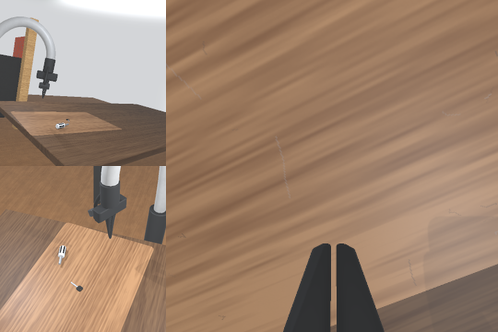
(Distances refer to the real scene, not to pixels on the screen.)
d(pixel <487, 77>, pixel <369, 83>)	4.3 centimeters
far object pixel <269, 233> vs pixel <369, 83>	pixel <269, 233>
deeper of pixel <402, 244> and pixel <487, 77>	pixel <402, 244>
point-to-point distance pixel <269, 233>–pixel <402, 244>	5.9 centimeters
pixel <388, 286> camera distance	26.6 centimeters
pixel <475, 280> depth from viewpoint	26.7 centimeters
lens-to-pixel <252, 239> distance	24.7 centimeters
